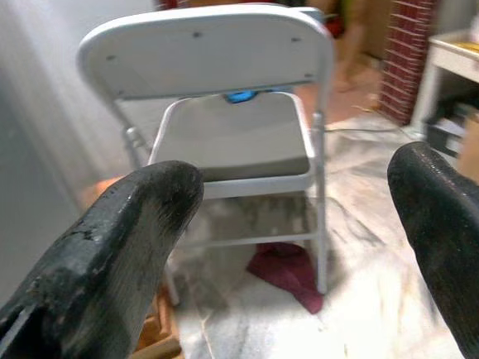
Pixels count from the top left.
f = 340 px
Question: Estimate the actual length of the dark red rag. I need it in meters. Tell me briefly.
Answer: It measures roughly 0.216 m.

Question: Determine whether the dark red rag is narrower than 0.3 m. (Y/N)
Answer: Y.

